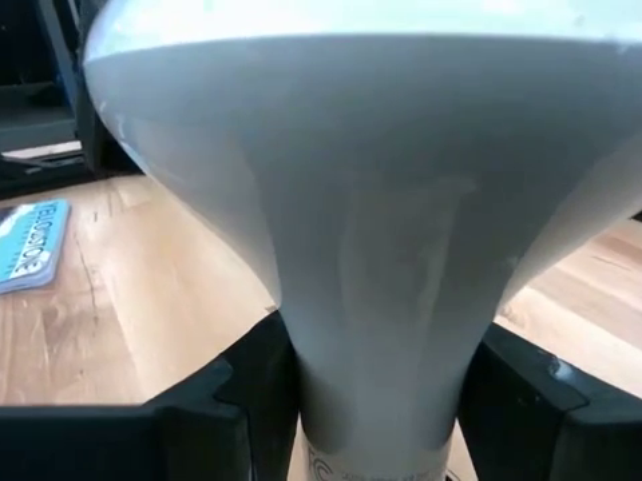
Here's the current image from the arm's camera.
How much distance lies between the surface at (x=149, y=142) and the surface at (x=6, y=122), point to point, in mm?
2862 mm

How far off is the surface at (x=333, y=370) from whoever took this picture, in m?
0.077 m

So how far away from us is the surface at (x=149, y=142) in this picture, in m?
0.059 m

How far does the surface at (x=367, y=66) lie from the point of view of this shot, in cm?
4.4 cm

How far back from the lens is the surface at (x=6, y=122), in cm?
232.0 cm

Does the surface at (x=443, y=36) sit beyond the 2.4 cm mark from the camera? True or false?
true

